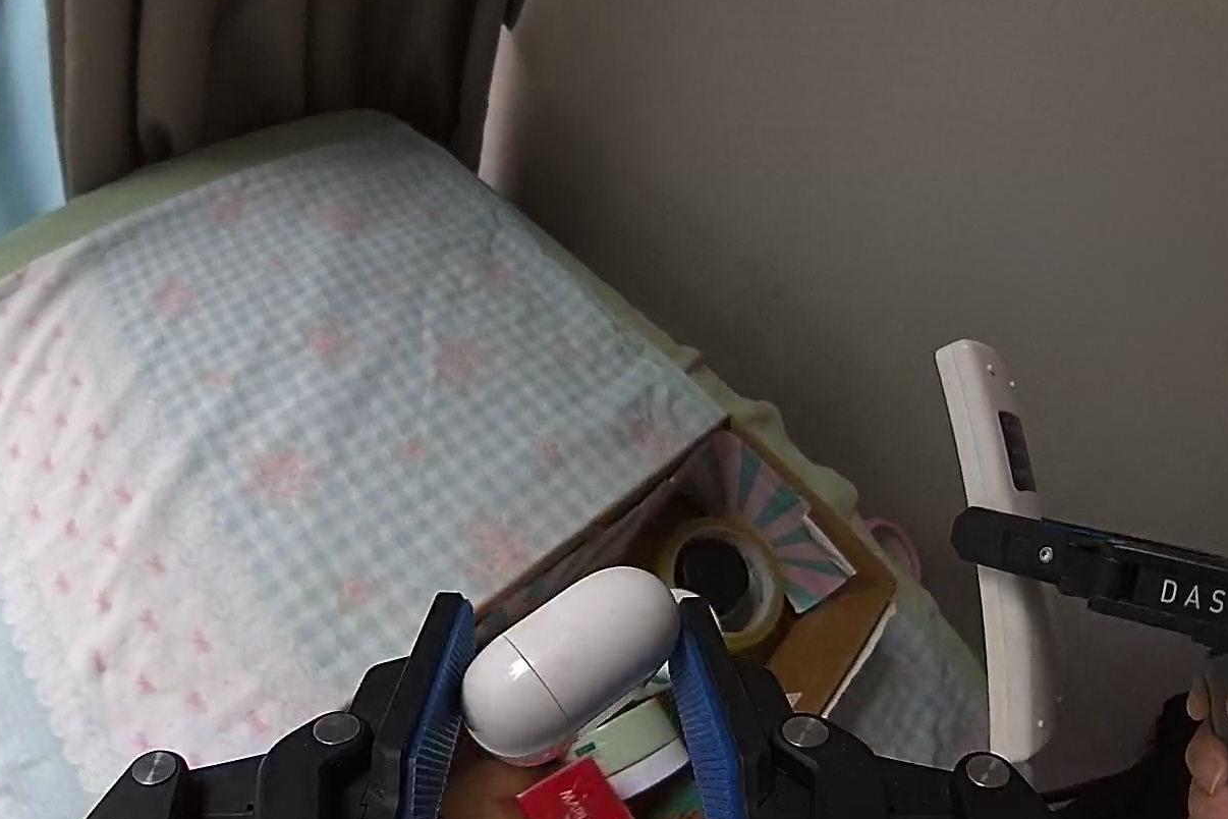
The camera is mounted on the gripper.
If you removed whichever of the green-rimmed jar located at x=637, y=739 or the remote located at x=1017, y=663 is further left in the image, which would remain?

the remote

Which direction word would guide someone correctly about where the green-rimmed jar located at x=637, y=739 is relative to the remote located at x=1017, y=663, right or left?

left

